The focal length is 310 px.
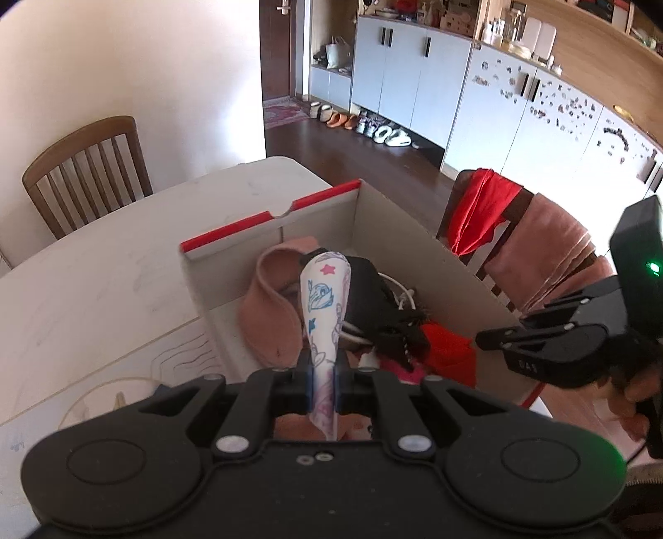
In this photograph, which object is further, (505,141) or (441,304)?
(505,141)

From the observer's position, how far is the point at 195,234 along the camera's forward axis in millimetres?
406

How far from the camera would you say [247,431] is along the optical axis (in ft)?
0.21

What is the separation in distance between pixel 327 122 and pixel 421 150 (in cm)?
79.6

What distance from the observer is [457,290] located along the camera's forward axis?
0.875ft

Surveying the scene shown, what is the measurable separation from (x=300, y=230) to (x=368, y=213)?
3.14 inches

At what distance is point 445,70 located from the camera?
57.38 inches

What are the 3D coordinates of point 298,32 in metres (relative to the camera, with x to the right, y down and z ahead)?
(-0.256, -2.301, 2.131)

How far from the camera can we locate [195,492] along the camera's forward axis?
1.72 inches

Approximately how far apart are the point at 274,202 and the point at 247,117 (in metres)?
0.90

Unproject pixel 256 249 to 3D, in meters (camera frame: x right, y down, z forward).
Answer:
(-0.070, -0.034, 0.303)

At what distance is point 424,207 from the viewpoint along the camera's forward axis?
1.67 metres

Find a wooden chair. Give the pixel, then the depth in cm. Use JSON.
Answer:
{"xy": [87, 174], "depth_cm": 77.7}

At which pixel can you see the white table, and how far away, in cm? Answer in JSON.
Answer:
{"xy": [103, 265], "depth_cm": 36.5}

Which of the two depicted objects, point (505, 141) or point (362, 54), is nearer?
point (505, 141)

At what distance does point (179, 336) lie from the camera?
1.016 feet

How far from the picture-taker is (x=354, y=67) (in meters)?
2.02

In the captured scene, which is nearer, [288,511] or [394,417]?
[288,511]

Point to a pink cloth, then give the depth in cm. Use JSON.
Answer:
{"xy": [269, 307], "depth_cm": 29.9}

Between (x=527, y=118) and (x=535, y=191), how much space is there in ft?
1.38
